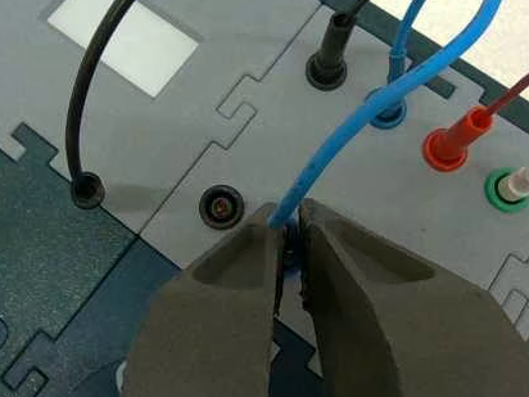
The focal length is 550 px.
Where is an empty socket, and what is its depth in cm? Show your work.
Pixel: (218, 203)
Opposite edges: (199, 207), (244, 207)
Size in the image = 244 - 199 = 45 px
Real size ≈ 1.4 cm
Depth = focal length · real size / size in the image = 550 · 1.4 / 45 = 17.1 cm
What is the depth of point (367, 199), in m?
0.169
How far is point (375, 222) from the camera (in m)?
0.167
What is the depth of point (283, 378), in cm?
15.3
